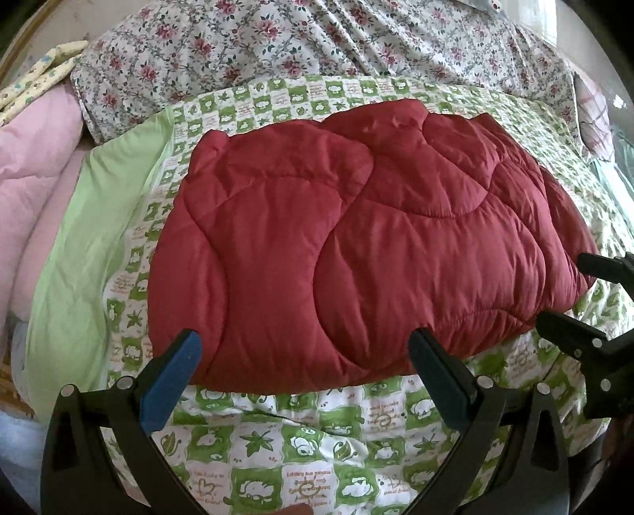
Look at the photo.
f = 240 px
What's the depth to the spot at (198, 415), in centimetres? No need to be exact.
19 cm

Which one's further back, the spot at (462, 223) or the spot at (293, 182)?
The spot at (293, 182)

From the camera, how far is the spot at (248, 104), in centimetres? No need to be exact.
45 cm

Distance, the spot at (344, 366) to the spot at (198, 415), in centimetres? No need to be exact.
16 cm

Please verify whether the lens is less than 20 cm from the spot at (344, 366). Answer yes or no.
Yes

